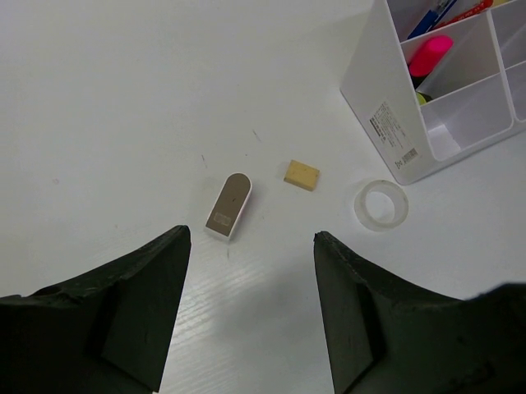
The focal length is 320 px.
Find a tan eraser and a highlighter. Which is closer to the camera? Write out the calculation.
Tan eraser: at (302, 176), depth ≈ 33.4 cm
Highlighter: at (430, 53), depth ≈ 28.0 cm
Depths: 28.0 < 33.4
Answer: highlighter
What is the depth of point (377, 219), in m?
0.335
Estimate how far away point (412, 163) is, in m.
0.314
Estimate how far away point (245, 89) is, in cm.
37.5
